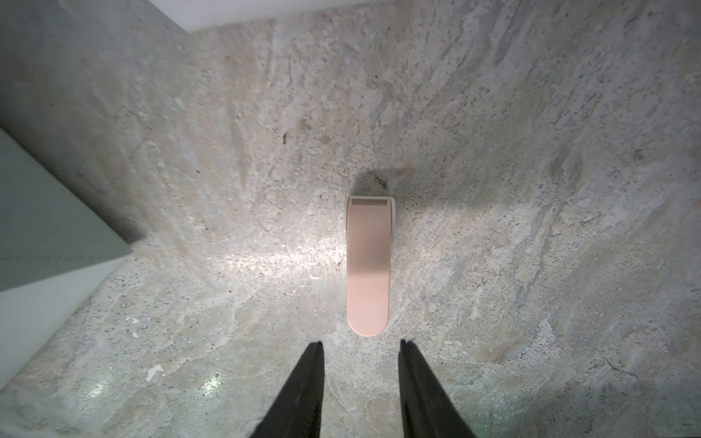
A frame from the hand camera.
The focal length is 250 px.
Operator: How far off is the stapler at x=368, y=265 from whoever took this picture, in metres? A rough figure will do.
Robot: 0.12 metres
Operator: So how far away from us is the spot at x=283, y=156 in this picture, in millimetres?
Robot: 144 millimetres
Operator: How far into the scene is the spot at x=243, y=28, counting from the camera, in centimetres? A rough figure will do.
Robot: 13 centimetres
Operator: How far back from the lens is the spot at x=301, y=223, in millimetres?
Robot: 156 millimetres
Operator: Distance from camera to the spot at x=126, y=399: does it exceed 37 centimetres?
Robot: nope
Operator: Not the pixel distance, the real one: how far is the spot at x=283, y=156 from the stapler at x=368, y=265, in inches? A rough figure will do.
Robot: 3 inches
